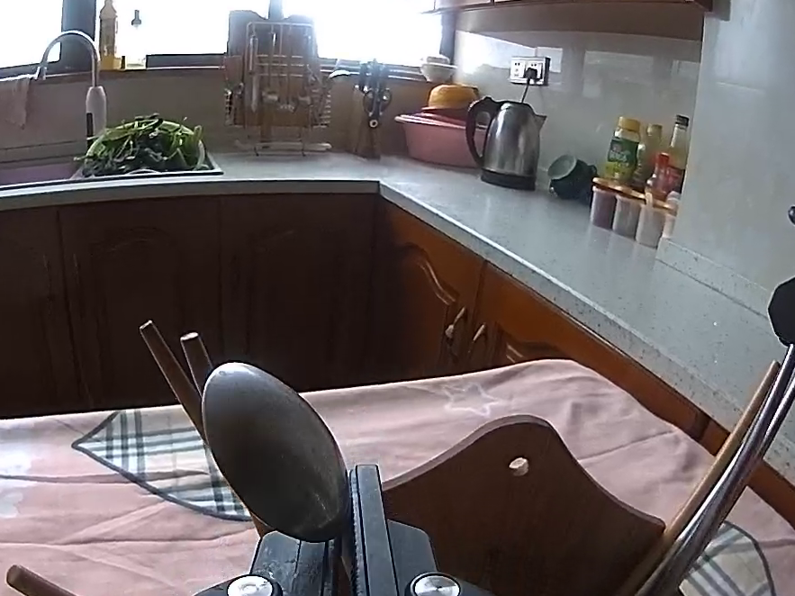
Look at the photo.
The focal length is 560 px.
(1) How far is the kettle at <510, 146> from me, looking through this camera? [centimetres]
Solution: 128.7 centimetres
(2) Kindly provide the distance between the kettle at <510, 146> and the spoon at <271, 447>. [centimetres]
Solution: 137.7 centimetres
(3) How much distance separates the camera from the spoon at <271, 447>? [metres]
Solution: 0.086 metres
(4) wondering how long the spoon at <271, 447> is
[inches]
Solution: 1.4 inches
